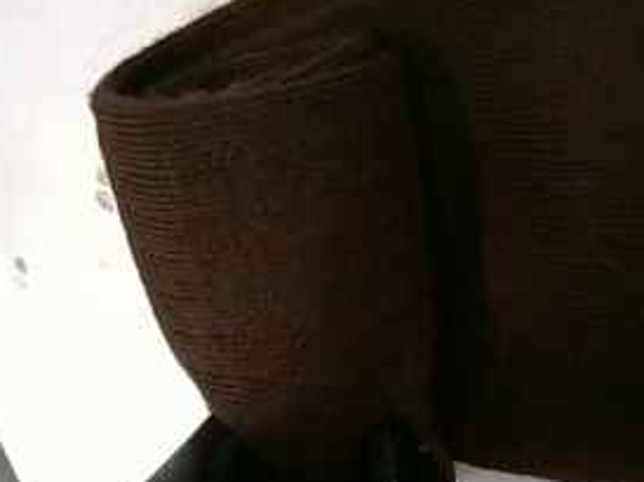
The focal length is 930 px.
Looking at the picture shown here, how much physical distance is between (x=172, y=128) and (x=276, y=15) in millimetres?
25

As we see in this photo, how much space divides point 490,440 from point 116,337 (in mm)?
96

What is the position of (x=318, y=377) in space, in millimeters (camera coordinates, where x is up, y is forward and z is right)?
(-18, 120, 0)

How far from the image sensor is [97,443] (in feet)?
0.734

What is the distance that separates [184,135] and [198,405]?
0.310ft

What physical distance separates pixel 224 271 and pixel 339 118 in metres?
0.024

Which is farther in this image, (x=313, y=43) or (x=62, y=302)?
(x=62, y=302)

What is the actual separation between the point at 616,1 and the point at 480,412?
0.061m

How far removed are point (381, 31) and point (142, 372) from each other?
10.8 cm

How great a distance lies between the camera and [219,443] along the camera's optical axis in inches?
4.66

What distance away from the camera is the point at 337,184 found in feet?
0.376

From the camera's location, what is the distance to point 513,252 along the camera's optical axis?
0.121 meters

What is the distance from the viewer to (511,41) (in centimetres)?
11.1

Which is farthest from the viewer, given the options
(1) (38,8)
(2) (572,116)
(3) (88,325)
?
(3) (88,325)

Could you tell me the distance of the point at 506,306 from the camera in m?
0.124

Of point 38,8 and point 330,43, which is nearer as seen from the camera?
point 330,43

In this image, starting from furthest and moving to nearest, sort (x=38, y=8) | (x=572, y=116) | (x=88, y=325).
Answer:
(x=88, y=325), (x=38, y=8), (x=572, y=116)

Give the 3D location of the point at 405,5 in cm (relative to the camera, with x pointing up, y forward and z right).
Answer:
(2.9, 11.8, 1.0)

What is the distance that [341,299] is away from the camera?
0.118 meters

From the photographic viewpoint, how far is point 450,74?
0.117 metres

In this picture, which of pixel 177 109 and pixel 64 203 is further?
pixel 64 203

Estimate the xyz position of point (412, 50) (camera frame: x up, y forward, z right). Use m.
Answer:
(0.024, 0.119, 0.012)

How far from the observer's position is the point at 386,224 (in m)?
0.119
